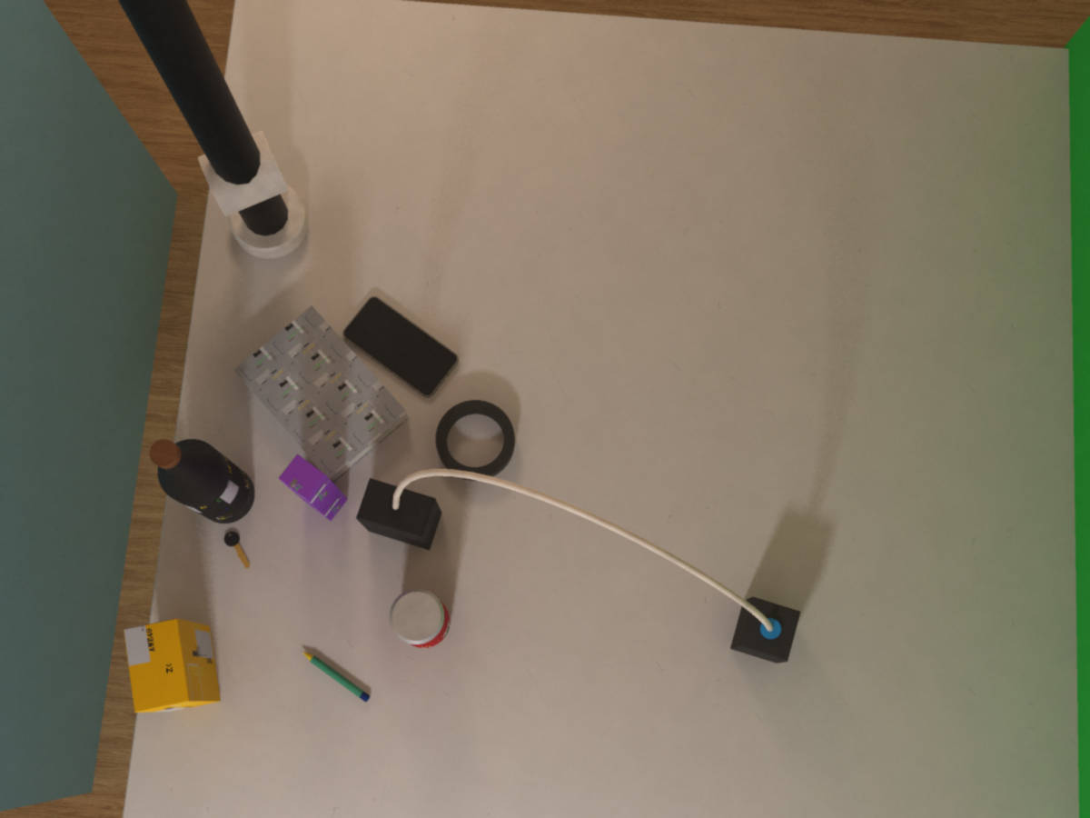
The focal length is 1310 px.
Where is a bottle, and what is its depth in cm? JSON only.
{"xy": [203, 479], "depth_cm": 151.3}
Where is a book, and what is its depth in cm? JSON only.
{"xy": [322, 394], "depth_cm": 171.9}
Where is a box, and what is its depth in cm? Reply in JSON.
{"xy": [171, 665], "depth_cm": 151.9}
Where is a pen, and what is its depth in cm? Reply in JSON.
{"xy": [337, 676], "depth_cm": 166.4}
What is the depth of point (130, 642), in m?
1.524
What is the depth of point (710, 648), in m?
1.686
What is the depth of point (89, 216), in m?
2.240
